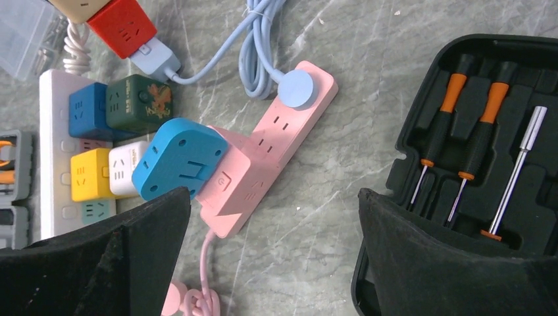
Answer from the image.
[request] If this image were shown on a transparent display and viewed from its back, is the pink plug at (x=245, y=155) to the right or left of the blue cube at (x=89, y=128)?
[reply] left
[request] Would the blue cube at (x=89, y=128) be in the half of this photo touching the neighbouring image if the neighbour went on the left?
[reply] yes
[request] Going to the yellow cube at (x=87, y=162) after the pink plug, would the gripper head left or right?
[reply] left
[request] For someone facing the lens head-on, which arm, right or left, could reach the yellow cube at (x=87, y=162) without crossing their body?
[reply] right
